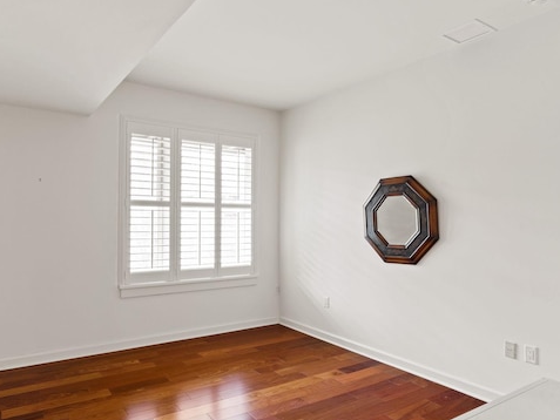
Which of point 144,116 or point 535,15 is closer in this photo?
point 535,15

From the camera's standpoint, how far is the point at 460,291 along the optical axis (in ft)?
10.6

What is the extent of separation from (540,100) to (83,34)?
9.43 ft

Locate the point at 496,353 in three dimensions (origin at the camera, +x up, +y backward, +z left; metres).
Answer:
(-1.04, -3.00, -1.55)

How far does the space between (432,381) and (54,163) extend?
3776 mm

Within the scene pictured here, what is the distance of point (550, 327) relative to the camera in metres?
2.75

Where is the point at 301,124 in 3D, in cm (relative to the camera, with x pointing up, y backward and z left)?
(99, -481, -24)

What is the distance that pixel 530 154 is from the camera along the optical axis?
2866 millimetres

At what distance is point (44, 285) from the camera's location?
11.7 feet

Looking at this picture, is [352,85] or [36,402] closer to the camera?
[36,402]

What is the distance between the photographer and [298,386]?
10.4 feet

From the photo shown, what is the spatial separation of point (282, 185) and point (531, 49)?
287cm

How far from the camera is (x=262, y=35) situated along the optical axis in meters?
3.06

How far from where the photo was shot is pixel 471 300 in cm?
317

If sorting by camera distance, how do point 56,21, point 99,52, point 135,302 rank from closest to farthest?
point 56,21 < point 99,52 < point 135,302

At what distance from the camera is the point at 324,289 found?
443 centimetres

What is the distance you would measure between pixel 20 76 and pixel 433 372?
12.7 feet

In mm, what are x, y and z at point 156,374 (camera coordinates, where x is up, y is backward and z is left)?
(-1373, -3312, 1028)

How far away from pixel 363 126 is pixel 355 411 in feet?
8.35

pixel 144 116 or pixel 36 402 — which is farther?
pixel 144 116

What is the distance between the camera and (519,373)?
288cm

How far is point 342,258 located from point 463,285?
50.5 inches

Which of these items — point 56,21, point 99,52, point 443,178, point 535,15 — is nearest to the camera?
point 56,21
